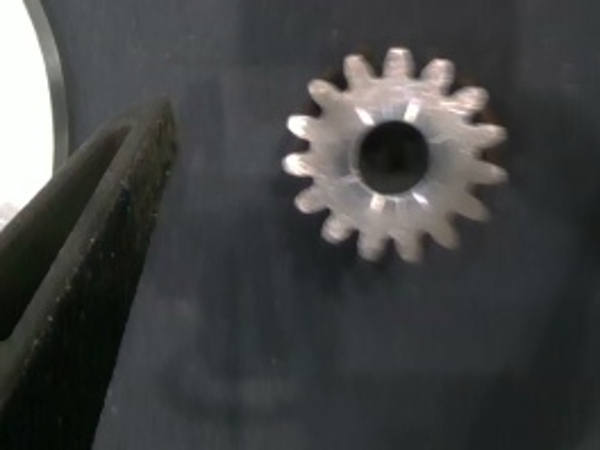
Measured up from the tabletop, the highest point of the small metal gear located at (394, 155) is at 0.9 inches.
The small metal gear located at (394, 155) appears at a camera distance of 5.9 inches.
